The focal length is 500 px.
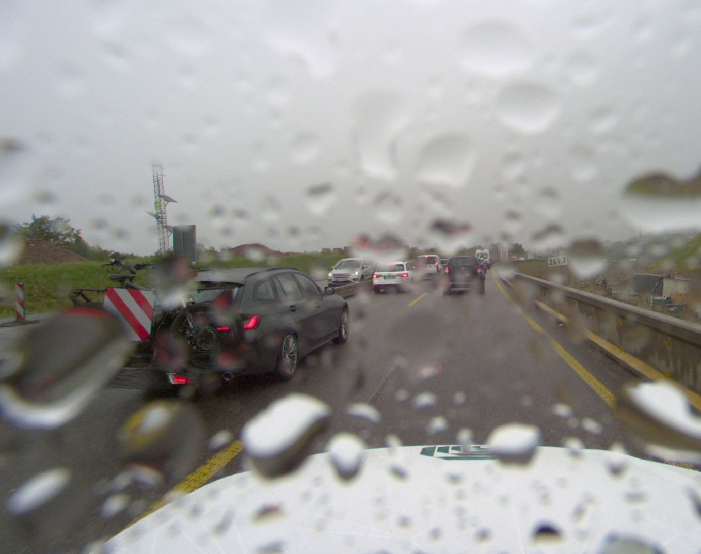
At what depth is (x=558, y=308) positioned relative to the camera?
10523 millimetres

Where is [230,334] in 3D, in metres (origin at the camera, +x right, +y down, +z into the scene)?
(-1.16, 0.58, 5.56)

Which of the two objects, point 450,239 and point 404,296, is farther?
point 404,296

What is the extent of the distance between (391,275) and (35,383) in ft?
59.1

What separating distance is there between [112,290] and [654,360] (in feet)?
18.1

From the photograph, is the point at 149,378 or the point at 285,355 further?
the point at 285,355

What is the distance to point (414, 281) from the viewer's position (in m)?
23.5

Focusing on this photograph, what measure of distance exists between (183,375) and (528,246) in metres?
10.9

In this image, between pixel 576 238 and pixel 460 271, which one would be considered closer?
pixel 576 238

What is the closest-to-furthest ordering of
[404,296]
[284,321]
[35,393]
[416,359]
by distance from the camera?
[35,393] < [284,321] < [416,359] < [404,296]

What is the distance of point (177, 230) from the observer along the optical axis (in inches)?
207

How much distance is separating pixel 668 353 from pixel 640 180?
8413 mm

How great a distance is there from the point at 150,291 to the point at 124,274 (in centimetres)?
35

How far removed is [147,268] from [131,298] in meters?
0.30

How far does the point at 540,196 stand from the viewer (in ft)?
43.7

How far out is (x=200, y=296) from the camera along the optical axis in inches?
207

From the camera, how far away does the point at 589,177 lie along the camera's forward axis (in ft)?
41.8

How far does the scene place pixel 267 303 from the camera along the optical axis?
569 cm

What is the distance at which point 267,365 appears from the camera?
5653mm

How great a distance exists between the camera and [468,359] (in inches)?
284

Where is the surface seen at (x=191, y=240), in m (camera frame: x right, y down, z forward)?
(-1.45, -0.36, 5.24)

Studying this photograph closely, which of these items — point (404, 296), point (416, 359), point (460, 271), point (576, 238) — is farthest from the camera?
point (404, 296)

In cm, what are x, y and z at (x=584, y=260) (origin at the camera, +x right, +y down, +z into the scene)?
(658, -43, 1304)
